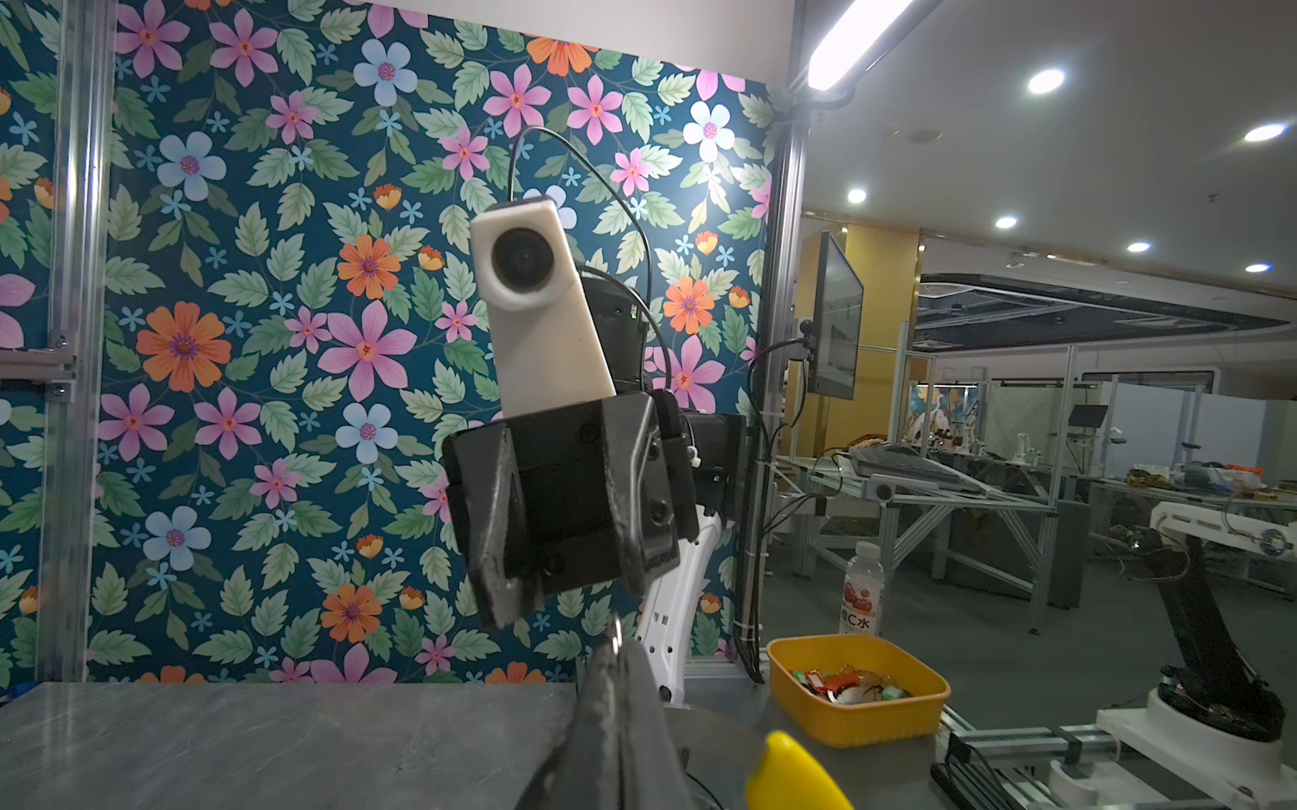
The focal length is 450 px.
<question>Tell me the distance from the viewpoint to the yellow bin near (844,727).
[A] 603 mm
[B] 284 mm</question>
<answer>A</answer>
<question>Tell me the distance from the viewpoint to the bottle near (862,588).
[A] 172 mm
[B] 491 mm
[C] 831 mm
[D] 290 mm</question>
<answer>C</answer>
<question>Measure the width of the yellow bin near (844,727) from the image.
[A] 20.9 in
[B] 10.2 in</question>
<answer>B</answer>
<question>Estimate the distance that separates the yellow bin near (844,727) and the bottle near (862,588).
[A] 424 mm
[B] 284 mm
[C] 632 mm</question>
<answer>B</answer>
